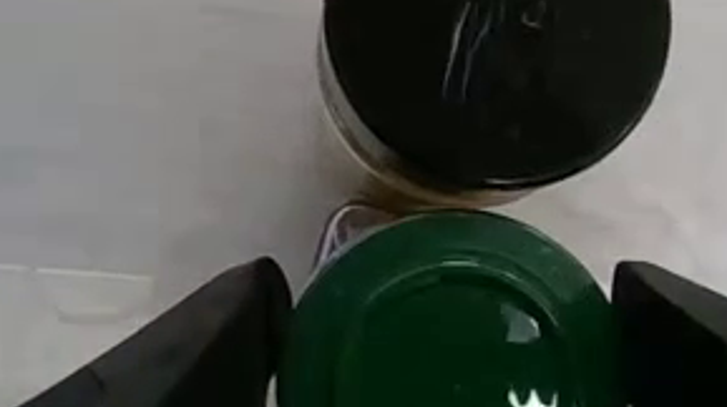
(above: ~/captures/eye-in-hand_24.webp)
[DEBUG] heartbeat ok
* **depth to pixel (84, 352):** 8.0 inches
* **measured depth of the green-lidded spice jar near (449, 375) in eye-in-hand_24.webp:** 3.8 inches
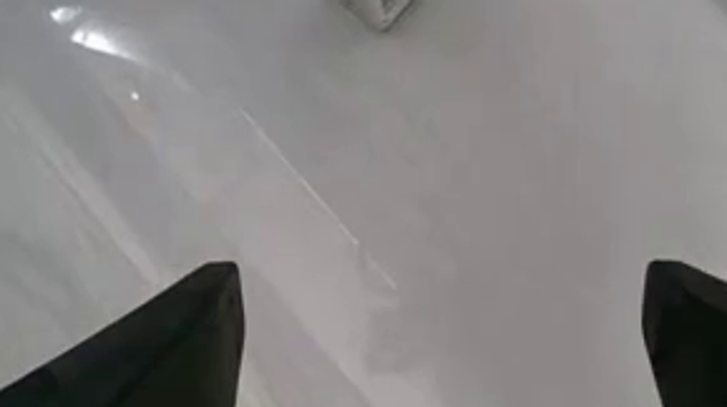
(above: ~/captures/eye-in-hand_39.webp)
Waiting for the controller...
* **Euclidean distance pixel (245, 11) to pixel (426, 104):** 4.0 inches
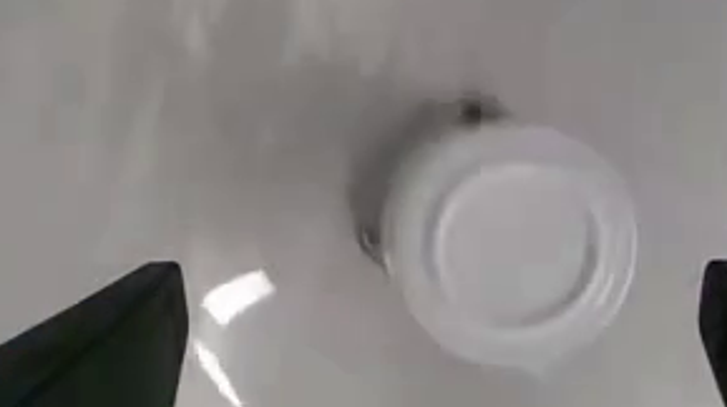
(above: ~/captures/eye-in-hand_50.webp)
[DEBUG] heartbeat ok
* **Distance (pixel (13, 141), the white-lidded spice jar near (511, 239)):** 6.6 inches
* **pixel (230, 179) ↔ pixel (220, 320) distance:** 1.7 inches
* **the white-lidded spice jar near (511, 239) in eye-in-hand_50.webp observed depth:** 5.7 inches
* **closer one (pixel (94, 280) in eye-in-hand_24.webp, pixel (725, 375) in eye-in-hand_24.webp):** Pixel (725, 375) in eye-in-hand_24.webp
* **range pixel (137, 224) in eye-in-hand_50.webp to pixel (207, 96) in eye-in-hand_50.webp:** 1.8 inches
